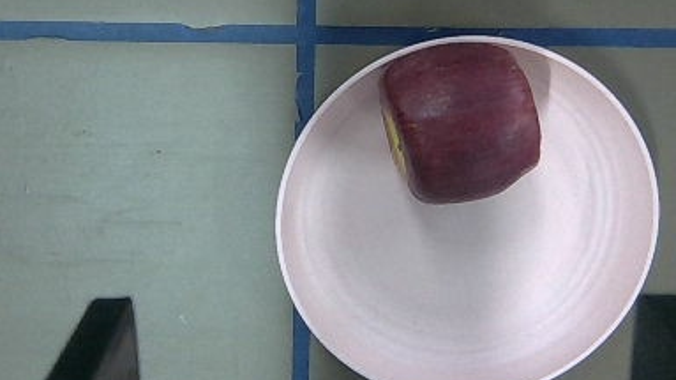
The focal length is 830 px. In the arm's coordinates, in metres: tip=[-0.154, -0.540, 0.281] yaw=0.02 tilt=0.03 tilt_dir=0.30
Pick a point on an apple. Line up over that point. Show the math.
Apple: at (456, 101)
Going straight down, the gripper lands at: (345, 94)
Gap right in the image: about 0.047 m
Gap up in the image: about 0.004 m
Image right, in the arm's axes = (cos(yaw), sin(yaw)) = (cos(0.02), sin(0.02)) = (1.000, 0.020)
Image up, in the arm's axes = (-sin(yaw), cos(yaw)) = (-0.020, 1.000)
Move = gap right * image right + gap up * image up = 0.047 * (1.000, 0.020) + 0.004 * (-0.020, 1.000) = (0.047, 0.005) m
Goal = tip + move = (-0.154, -0.540) + (0.047, 0.005) = (-0.107, -0.535) m
Distance to move = sqrt(0.047^2 + 0.005^2) = 0.047 m
Lined up before moving (within 0.02 m)? 0.047 >= 0.02, so no
